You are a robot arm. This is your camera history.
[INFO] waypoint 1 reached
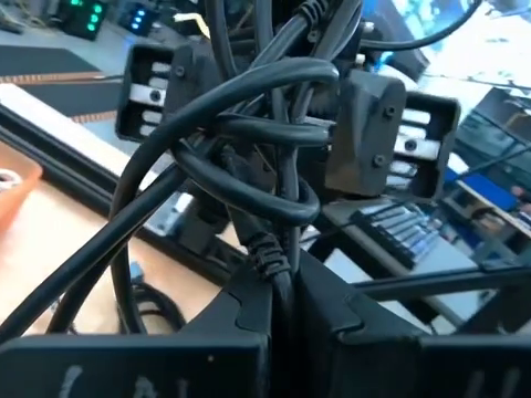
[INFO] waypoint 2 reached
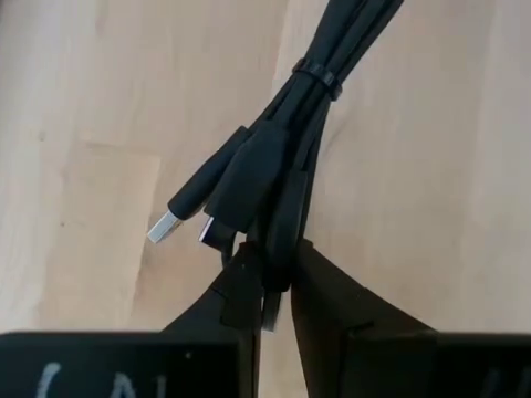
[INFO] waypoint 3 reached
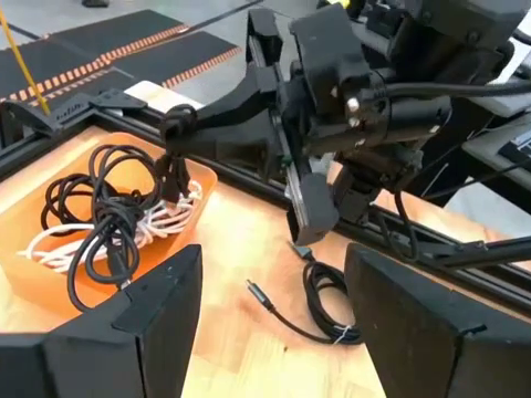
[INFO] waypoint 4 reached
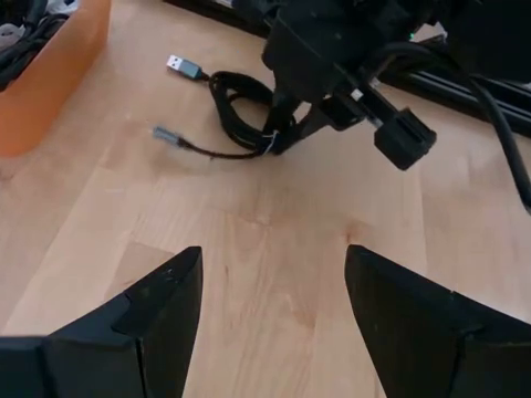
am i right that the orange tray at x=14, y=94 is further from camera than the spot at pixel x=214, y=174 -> no
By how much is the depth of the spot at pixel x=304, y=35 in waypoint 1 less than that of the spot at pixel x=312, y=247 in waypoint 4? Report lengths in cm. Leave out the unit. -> 17.5
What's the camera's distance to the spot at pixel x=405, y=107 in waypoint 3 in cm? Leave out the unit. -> 25.1
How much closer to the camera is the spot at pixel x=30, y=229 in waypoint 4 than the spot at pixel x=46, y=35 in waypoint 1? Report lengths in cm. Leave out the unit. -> 297.9
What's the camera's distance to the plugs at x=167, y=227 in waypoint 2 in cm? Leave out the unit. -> 10.6
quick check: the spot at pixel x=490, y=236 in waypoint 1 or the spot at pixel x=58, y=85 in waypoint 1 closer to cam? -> spot at pixel x=58, y=85 in waypoint 1
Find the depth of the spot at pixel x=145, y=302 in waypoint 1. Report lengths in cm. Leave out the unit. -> 33.4
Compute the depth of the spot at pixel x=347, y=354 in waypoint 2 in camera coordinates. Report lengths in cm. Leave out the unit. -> 6.3
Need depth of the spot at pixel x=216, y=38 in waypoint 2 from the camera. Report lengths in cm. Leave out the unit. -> 17.3
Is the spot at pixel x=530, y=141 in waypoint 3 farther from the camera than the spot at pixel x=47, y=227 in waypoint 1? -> yes
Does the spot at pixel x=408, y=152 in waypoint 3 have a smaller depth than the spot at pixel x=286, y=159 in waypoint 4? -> no
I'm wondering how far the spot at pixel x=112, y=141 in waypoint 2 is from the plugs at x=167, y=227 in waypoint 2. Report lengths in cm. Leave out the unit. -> 8.7
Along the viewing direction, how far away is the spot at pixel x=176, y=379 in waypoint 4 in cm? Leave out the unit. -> 7.8
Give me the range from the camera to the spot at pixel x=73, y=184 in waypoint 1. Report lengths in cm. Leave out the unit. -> 40.2
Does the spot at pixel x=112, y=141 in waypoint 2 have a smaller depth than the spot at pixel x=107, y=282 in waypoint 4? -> yes
